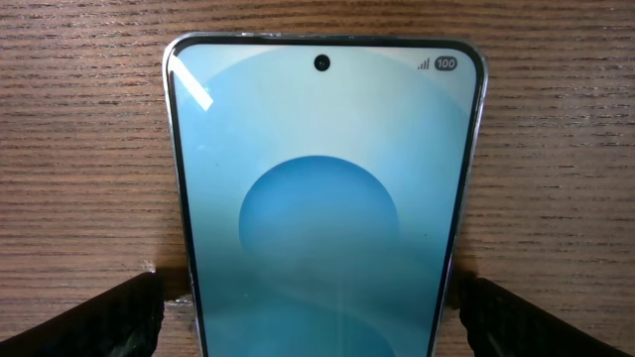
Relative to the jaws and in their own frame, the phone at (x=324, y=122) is 0.1 inches right, 2.0 inches up and 0.1 inches forward.
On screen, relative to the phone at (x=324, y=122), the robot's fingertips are lower.
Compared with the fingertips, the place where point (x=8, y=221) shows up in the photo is higher.
